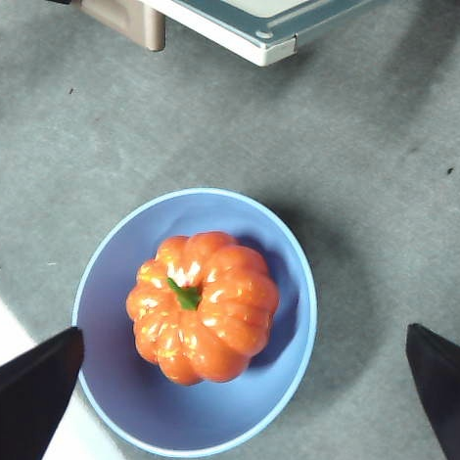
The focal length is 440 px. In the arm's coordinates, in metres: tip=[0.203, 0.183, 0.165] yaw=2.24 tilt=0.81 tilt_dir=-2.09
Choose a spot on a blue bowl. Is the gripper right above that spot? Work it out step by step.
Blue bowl: pixel (171, 420)
Spot straight below the gripper: (310, 363)
Gap right in the picture ~ -0.081 m
Gap up in the picture ~ -0.025 m
Picture right, in the arm's axes = (cos(yaw), sin(yaw)) = (cos(2.24), sin(2.24)) = (-0.620, 0.784)
Picture up, in the arm's axes = (-sin(yaw), cos(yaw)) = (-0.784, -0.620)
Move = gap right * picture right + gap up * picture up = -0.081 * (-0.620, 0.784) + (-0.025) * (-0.784, -0.620) = (0.070, -0.048) m
Goal = tip + move = (0.203, 0.183) + (0.070, -0.048) = (0.273, 0.135) m
Length of the move = sqrt(0.070**2 + (-0.048)**2) = 0.085 m
Lined up (within 0.02 m)? 0.085 >= 0.02, so no
